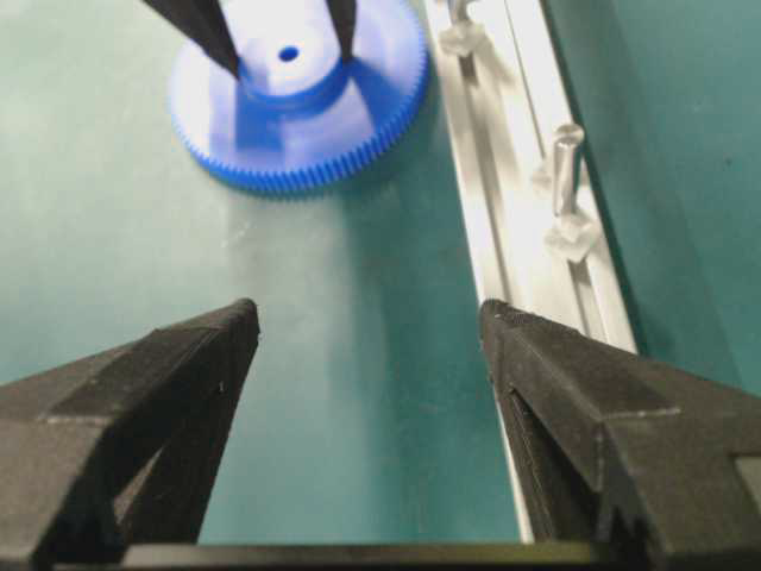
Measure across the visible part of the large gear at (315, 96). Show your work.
Actual size ≈ 13.9 cm
Opposite edges: (170, 96), (422, 96)
Apparent size = 422 − 170 = 252 px
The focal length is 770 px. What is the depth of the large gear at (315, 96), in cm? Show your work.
Distance from the camera = focal length × actual size / apparent size = 770 × 13.9 / 252 = 42.5 cm
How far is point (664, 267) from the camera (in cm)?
33.7
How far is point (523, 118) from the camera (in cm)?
36.6
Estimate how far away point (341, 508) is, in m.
0.316
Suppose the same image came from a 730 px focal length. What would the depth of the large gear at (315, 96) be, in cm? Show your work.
Distance from the camera = focal length × actual size / apparent size = 730 × 13.9 / 252 = 40.3 cm
